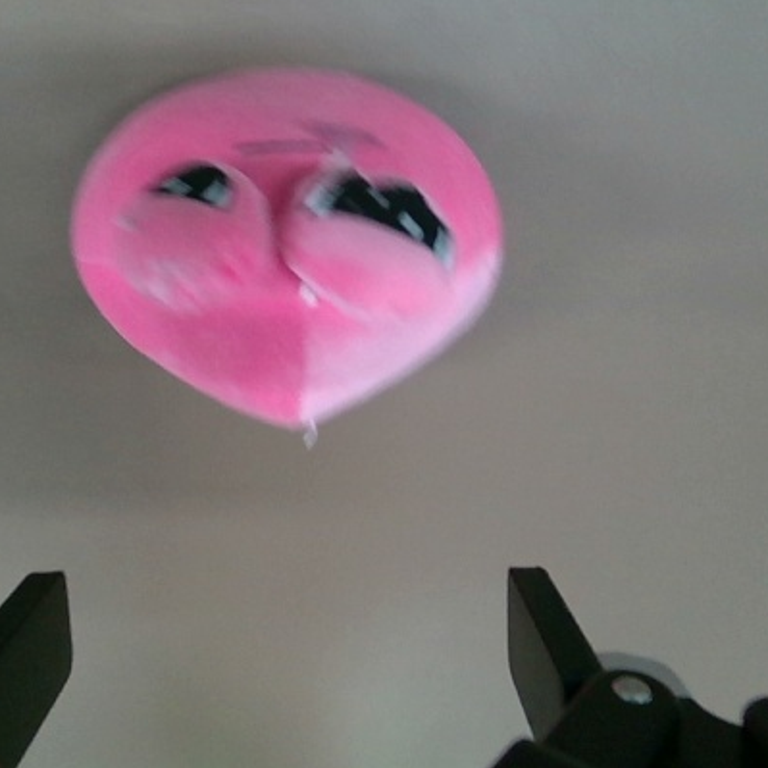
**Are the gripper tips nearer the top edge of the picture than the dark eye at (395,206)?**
no

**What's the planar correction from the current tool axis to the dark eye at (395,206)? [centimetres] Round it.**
right by 3 centimeters / up by 8 centimeters

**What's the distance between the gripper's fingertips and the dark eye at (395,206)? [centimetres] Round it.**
13 centimeters

